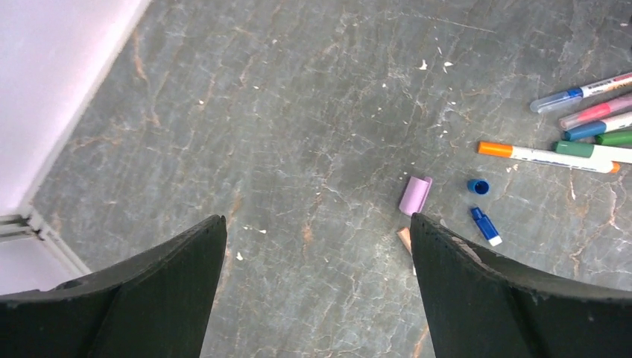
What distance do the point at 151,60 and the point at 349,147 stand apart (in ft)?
0.98

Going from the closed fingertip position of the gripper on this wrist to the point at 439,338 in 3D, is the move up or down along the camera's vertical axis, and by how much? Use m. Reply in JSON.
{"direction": "down", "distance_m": 0.037}

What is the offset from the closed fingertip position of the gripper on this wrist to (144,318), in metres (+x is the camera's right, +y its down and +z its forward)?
(-0.042, 0.016, -0.070)

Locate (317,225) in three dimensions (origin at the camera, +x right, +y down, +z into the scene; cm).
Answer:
(-0.5, 5.4, 38.4)

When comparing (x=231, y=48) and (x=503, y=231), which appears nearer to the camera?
(x=503, y=231)

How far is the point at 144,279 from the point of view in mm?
79

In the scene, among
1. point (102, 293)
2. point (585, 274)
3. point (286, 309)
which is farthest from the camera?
point (286, 309)

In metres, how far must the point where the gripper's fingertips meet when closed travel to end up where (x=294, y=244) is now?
0.25

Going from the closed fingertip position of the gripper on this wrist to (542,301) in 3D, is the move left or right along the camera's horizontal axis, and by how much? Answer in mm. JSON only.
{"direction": "right", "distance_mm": 43}

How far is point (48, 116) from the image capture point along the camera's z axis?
1.509 feet

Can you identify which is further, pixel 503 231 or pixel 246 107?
pixel 246 107

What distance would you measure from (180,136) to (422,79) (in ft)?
1.02

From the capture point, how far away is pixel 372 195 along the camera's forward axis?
0.37 m

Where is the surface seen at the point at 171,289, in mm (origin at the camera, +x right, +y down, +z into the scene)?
(-44, 32, 93)

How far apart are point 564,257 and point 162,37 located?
0.54 metres

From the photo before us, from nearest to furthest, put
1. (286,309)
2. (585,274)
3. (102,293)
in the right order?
(102,293), (585,274), (286,309)

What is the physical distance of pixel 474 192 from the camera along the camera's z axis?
32.8 cm

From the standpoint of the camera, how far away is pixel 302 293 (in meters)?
0.39

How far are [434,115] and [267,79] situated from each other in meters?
0.20

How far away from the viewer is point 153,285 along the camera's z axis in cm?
8.4

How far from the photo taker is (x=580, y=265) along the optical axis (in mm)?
318

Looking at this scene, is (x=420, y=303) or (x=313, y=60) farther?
(x=313, y=60)

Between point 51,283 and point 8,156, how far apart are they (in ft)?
0.64

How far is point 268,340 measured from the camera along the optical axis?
403 millimetres

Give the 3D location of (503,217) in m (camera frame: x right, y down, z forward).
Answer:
(0.190, 0.039, 0.334)

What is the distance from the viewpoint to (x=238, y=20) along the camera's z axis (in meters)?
0.40

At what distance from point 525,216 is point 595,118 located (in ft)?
0.37
